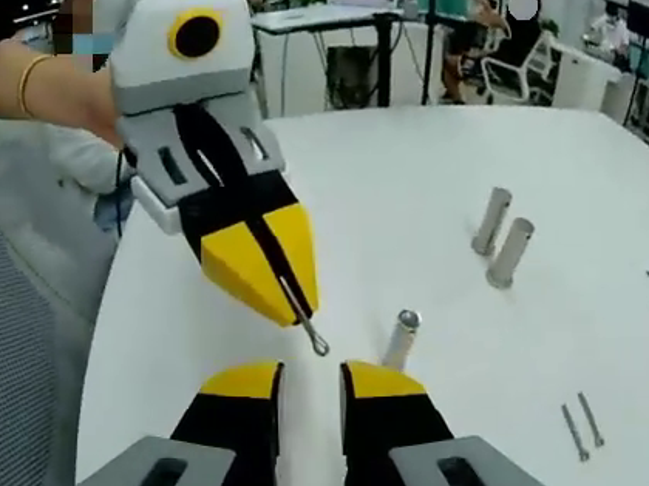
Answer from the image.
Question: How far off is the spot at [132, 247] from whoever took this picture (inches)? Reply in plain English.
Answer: The camera is separated from the spot at [132, 247] by 11.6 in.

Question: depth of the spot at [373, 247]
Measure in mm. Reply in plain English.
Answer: In camera coordinates, the spot at [373, 247] has a depth of 297 mm.

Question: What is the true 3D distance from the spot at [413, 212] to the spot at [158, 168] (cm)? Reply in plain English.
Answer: In the real scene, the spot at [413, 212] and the spot at [158, 168] are separated by 26.5 cm, point to point.

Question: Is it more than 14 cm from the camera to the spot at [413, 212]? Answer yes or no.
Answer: Yes

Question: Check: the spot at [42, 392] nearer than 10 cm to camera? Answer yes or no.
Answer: No

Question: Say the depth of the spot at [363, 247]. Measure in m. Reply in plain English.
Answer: The distance from the camera to the spot at [363, 247] is 0.297 m.

